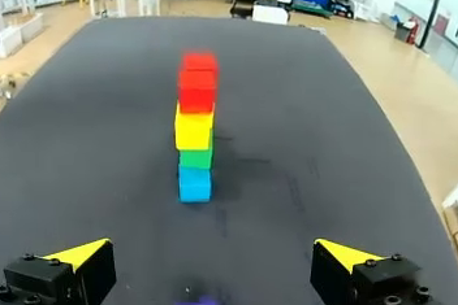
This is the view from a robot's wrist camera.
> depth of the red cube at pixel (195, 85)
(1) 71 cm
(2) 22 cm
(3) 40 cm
(2) 22 cm
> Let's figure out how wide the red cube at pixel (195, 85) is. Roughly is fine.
3 cm
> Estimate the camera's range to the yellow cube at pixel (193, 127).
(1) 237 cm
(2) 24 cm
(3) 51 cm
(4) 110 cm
(2) 24 cm
